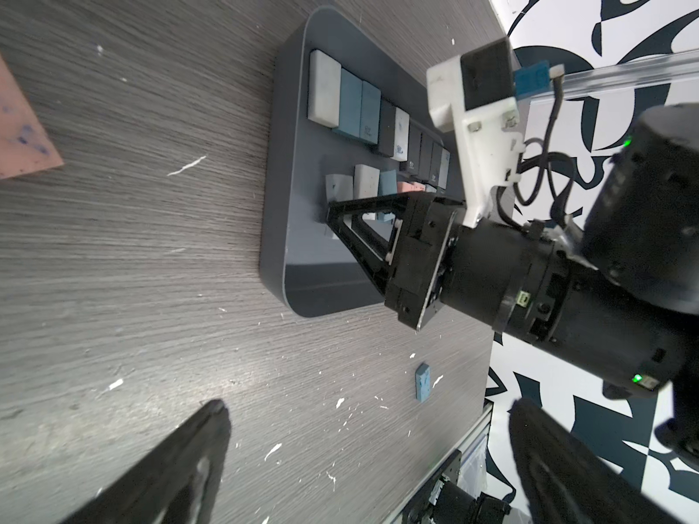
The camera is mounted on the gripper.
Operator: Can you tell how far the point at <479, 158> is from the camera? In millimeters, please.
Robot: 156
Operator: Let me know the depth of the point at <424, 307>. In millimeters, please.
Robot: 149
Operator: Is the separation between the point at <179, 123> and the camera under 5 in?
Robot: No
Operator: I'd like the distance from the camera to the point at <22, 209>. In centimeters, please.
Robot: 13.0
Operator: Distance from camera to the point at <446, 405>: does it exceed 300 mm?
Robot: Yes
